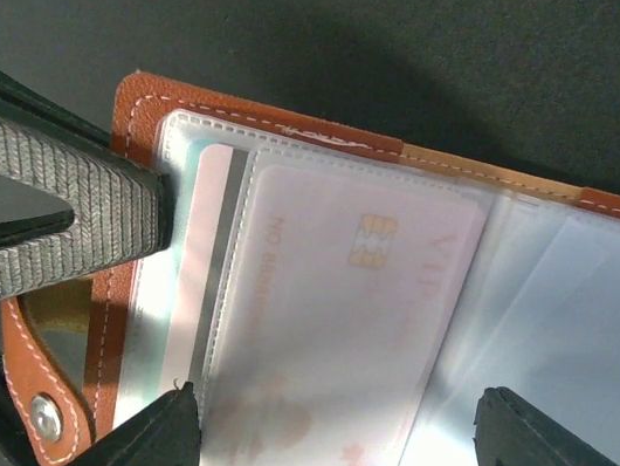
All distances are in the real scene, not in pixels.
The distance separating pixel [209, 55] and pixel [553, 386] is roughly 5 inches.
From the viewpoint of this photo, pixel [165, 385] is 4 inches away.
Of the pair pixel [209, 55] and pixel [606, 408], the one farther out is pixel [209, 55].
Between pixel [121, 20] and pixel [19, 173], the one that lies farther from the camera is pixel [121, 20].
